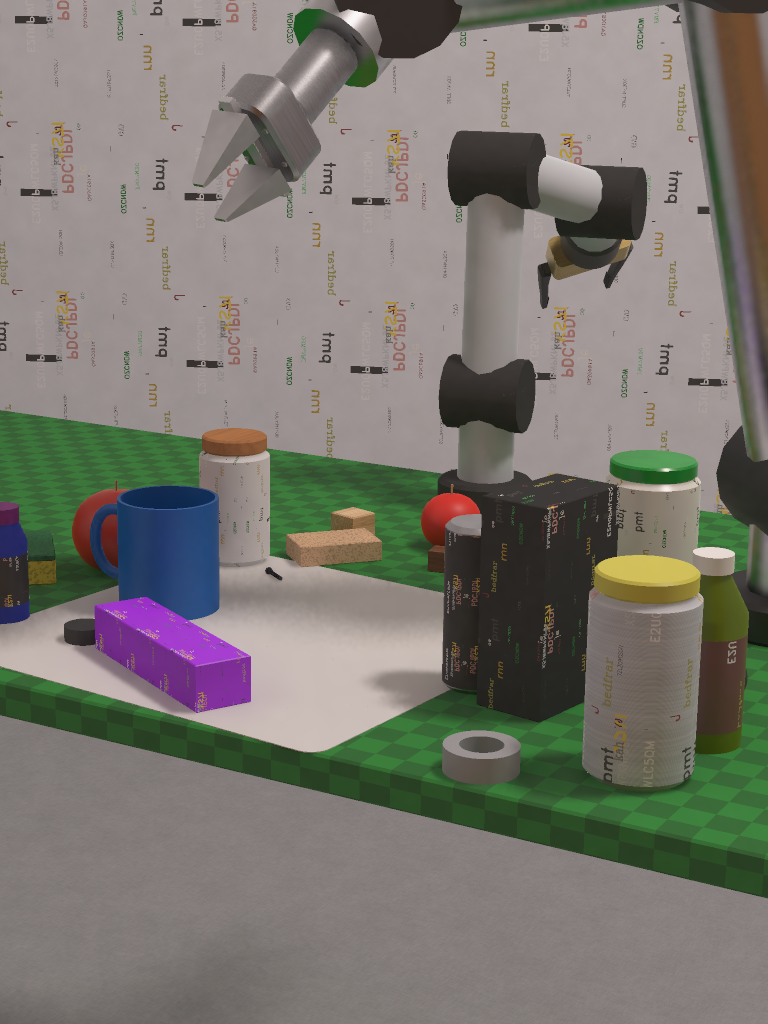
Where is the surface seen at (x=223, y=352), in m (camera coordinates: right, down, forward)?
(-0.348, -0.345, 4.244)

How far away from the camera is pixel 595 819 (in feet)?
4.278

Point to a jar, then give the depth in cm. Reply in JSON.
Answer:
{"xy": [657, 503], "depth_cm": 178.5}

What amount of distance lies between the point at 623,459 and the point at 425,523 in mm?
217

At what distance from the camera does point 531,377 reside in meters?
2.065

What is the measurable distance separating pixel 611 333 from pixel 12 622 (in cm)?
261.1

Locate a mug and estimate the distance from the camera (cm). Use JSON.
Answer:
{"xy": [165, 547], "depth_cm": 168.1}

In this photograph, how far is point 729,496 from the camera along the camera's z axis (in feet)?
5.585

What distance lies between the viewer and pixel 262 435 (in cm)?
185.8

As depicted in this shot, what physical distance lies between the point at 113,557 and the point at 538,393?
8.072 ft

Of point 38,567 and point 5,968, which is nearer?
point 38,567

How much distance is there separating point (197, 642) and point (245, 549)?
13.35 inches

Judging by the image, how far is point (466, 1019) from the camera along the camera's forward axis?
115.04 inches

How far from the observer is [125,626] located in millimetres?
1569

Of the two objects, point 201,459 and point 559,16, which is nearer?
point 559,16

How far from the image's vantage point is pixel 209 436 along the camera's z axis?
185.1 cm

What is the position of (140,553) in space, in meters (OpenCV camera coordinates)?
(-0.210, 0.036, 1.687)

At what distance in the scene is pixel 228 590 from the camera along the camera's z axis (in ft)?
5.876

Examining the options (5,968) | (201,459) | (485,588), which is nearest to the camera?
(485,588)
